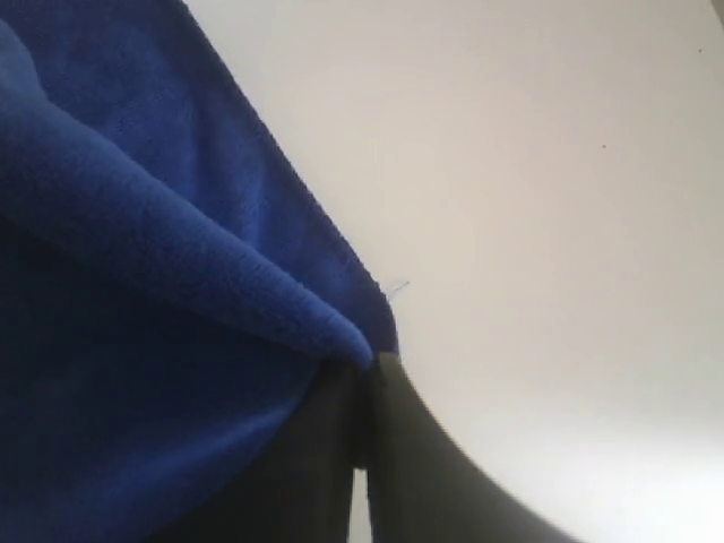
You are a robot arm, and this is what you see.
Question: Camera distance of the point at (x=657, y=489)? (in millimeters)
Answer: 249 mm.

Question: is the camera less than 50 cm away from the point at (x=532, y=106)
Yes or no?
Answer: Yes.

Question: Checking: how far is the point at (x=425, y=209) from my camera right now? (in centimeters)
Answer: 22.3 cm.

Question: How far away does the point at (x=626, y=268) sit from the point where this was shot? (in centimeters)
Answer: 27.0 cm.

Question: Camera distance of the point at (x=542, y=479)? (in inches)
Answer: 8.7 in.

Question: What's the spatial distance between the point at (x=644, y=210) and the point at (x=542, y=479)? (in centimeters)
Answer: 14.7 cm.

